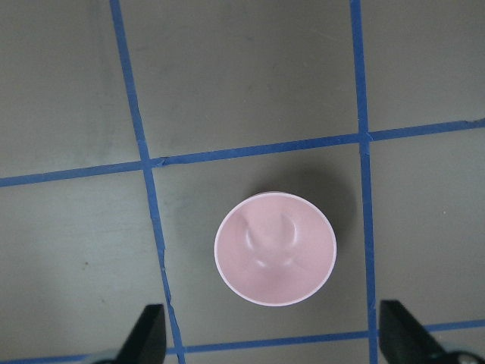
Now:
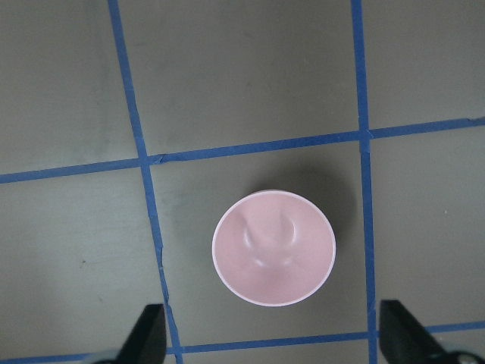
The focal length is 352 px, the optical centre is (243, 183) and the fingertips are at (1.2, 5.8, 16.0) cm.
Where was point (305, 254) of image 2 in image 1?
[306, 254]
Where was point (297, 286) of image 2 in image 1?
[298, 286]
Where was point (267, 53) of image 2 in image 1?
[268, 58]
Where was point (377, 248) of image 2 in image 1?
[376, 248]
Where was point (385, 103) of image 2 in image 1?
[383, 106]
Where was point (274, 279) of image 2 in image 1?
[275, 279]
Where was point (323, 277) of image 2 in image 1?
[324, 278]
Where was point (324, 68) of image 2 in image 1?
[324, 72]
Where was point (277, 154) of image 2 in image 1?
[278, 156]
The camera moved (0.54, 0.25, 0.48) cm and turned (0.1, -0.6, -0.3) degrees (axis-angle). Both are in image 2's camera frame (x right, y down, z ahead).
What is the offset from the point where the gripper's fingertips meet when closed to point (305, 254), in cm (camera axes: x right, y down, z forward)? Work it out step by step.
Match in image 1: (306, 254)
Lens distortion: small
Without the rotation = (306, 254) rotated by (-0.1, 0.6, 0.3) degrees = (309, 255)
Shift in x = 309 - 305 = 4 px, too small to triangulate
Estimated depth ≈ 36.0 cm
Right of the camera = (x - centre x) · depth / focal length = (305 - 243) · 36.0 / 352 = 6.3 cm
Down from the camera = (y - centre y) · depth / focal length = (254 - 183) · 36.0 / 352 = 7.3 cm
From the fingertips = (right, down, depth) - fingertips = (6.3, 7.3, 36.0) - (1.2, 5.8, 16.0) = (5.1, 1.5, 20.0) cm
Is that point where the fingertips would close? no
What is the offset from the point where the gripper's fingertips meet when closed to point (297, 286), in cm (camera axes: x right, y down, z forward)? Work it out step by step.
Match in image 1: (298, 286)
Lens distortion: small
Without the rotation = (298, 286) rotated by (-0.1, 0.6, 0.3) degrees = (301, 287)
Shift in x = 301 - 297 = 4 px, too small to triangulate
Estimated depth ≈ 35.6 cm
Right of the camera = (x - centre x) · depth / focal length = (297 - 243) · 35.6 / 352 = 5.5 cm
Down from the camera = (y - centre y) · depth / focal length = (286 - 183) · 35.6 / 352 = 10.4 cm
From the fingertips = (right, down, depth) - fingertips = (5.5, 10.4, 35.6) - (1.2, 5.8, 16.0) = (4.3, 4.6, 19.6) cm
Is that point where the fingertips would close? no
